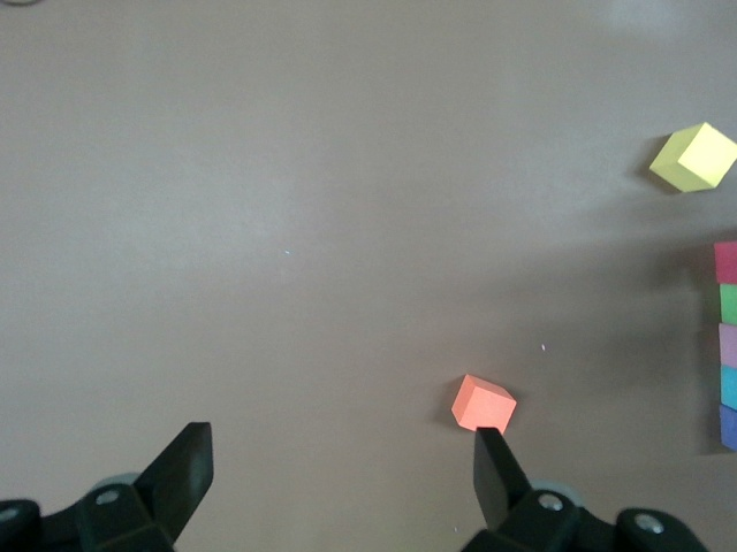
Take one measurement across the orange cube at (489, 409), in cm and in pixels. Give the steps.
Physical size ≈ 7.6 cm
Edge pixels: (457, 396), (509, 418)
Size in the image = √((509 - 457)² + (418 - 396)²) = 56 px
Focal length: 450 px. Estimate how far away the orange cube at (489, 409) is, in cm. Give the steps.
Distance = focal length · physical size / size in the image = 450 · 7.6 / 56 = 61.1 cm
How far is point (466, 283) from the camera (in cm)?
65.2
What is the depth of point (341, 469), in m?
0.673
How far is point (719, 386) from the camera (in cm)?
66.9
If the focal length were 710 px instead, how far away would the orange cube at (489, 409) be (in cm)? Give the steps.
Distance = focal length · physical size / size in the image = 710 · 7.6 / 56 = 96.4 cm
